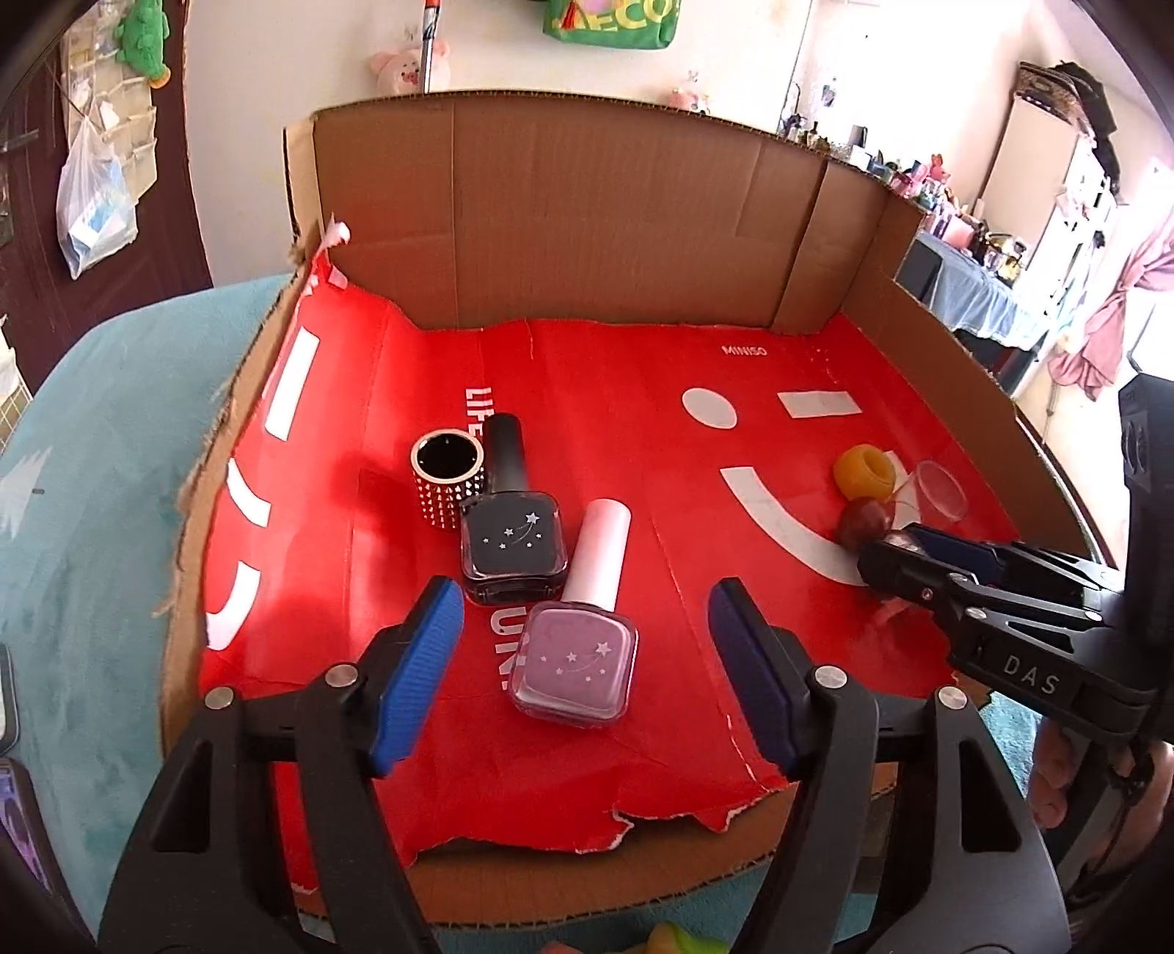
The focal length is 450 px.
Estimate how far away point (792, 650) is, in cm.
8.1
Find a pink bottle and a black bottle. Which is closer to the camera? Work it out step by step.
Pink bottle: at (572, 674), depth ≈ 11.9 cm
Black bottle: at (511, 531), depth ≈ 14.5 cm
Depths: 11.9 < 14.5
Answer: pink bottle
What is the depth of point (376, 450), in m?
0.166
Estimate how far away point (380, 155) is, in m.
0.160
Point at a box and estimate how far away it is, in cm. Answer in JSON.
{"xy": [483, 210], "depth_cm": 19.8}
